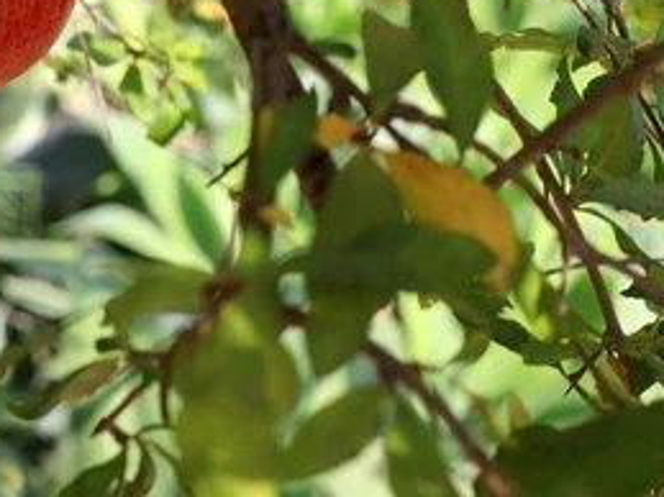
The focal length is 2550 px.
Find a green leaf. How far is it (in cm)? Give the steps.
Position in the image: (337, 234)
Endpoints: (326, 372), (365, 154)
Span in pixels = √((365 − 326)² + (372 − 154)²) = 221 px
Real span ≈ 5.1 cm
Depth = focal length × real span ÷ span in pixels = 2550 × 5.1 ÷ 221 = 58.8 cm
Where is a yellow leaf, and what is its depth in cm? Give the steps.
Position in the image: (457, 208)
Endpoints: (390, 152), (516, 257)
Span in pixels = √((516 − 390)² + (257 − 152)²) = 164 px
Real span ≈ 3.8 cm
Depth = focal length × real span ÷ span in pixels = 2550 × 3.8 ÷ 164 = 59.1 cm
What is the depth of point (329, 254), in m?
0.585
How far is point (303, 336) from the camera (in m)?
0.588
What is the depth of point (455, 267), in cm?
58.1
